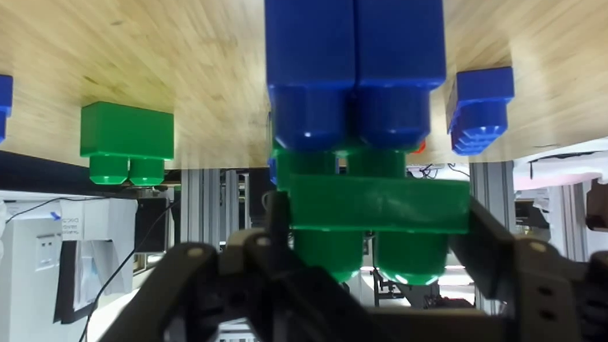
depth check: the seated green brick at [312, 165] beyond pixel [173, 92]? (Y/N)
N
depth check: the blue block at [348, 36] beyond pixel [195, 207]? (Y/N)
N
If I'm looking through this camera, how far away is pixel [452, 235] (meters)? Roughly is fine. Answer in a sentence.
The camera is separated from pixel [452, 235] by 0.16 meters.
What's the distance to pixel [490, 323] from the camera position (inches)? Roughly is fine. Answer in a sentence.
The camera sees pixel [490, 323] at a depth of 4 inches.
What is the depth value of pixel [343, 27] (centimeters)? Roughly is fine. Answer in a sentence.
The distance from the camera to pixel [343, 27] is 14 centimeters.
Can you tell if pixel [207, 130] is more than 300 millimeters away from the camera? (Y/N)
Y
